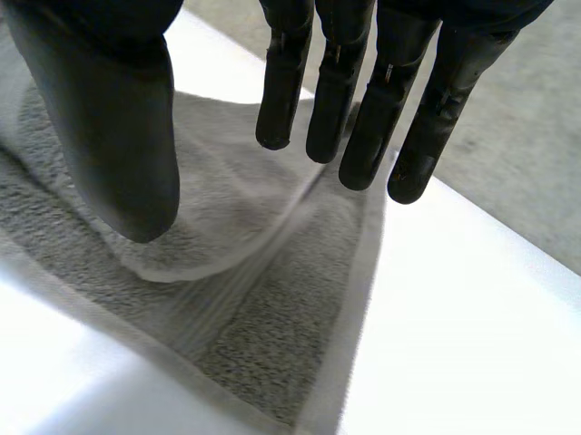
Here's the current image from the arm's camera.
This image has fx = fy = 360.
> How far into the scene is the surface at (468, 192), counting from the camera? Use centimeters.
about 60.7cm
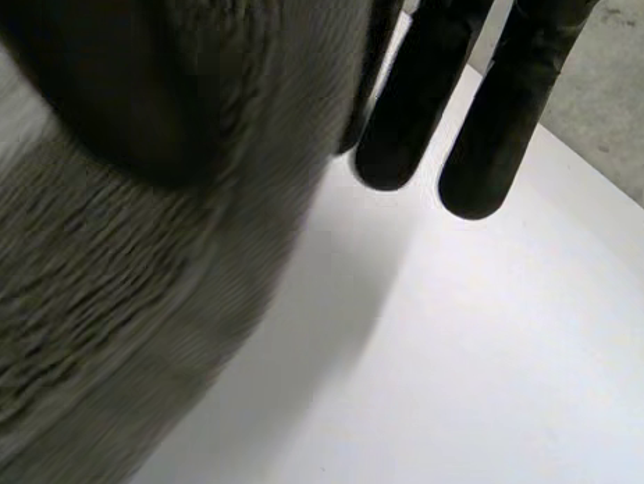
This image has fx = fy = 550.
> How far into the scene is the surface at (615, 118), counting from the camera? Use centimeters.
about 49.7cm
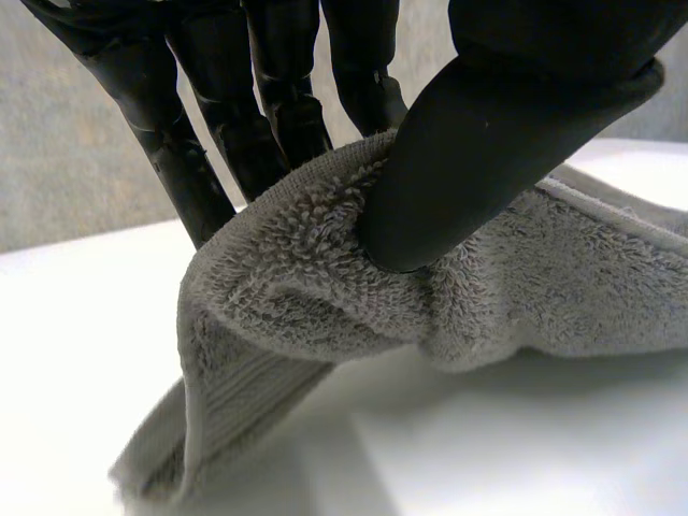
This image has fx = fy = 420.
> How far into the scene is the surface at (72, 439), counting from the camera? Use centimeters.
about 23.3cm
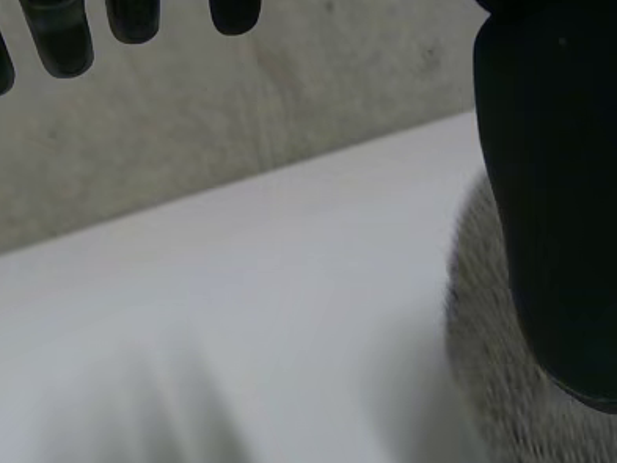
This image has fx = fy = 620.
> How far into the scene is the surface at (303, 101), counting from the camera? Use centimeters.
about 68.0cm
